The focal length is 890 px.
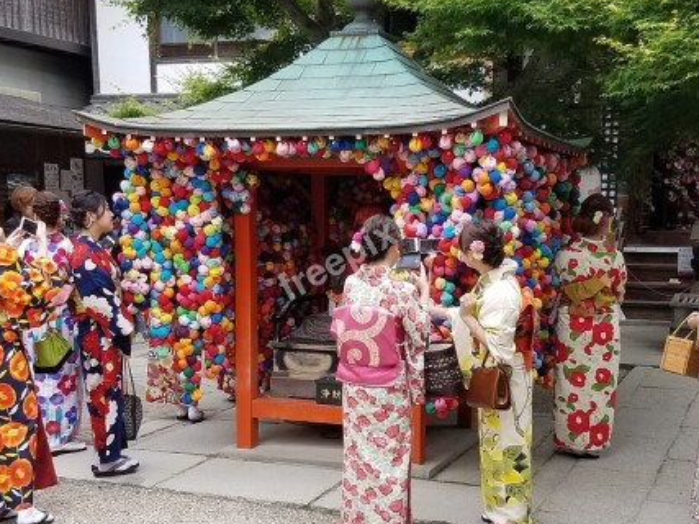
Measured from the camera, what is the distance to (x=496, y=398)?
15.2ft

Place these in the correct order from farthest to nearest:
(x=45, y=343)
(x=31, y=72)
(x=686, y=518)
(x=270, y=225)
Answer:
(x=31, y=72), (x=270, y=225), (x=45, y=343), (x=686, y=518)

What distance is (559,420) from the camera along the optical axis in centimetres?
653

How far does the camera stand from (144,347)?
12.3 meters

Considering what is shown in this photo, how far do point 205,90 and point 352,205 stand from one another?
490 centimetres

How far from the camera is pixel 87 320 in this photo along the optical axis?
5962 mm

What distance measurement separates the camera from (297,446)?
674cm

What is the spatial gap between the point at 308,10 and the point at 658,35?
15.9ft

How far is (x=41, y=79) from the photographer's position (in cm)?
1553

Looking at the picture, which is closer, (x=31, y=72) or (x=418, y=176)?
(x=418, y=176)

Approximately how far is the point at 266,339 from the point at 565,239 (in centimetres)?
253

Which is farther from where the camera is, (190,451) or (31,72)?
(31,72)

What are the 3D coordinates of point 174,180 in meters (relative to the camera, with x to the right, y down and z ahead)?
(-1.20, -0.56, 6.31)

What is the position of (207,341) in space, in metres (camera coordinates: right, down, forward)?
(-1.04, 0.58, 6.61)

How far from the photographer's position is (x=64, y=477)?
20.3ft

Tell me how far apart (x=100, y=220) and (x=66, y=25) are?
10.4 m

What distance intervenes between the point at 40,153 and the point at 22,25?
117 inches

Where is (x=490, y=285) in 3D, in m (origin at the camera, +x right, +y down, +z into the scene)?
(0.75, 0.13, 4.74)

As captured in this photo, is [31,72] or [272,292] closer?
[272,292]

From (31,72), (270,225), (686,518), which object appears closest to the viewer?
(686,518)

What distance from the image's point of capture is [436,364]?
15.9ft

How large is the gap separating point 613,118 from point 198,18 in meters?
4.74

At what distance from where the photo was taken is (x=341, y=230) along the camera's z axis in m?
8.01
